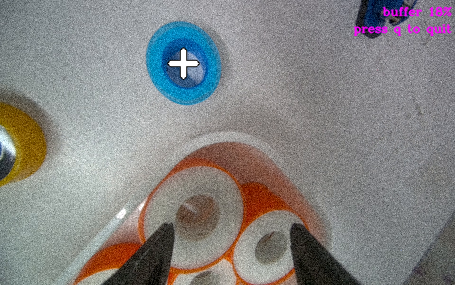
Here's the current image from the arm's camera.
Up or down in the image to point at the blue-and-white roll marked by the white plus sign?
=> Up.
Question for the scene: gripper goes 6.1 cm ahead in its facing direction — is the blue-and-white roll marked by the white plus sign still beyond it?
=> Yes.
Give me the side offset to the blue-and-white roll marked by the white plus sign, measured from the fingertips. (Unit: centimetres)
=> 4.0 cm to the left.
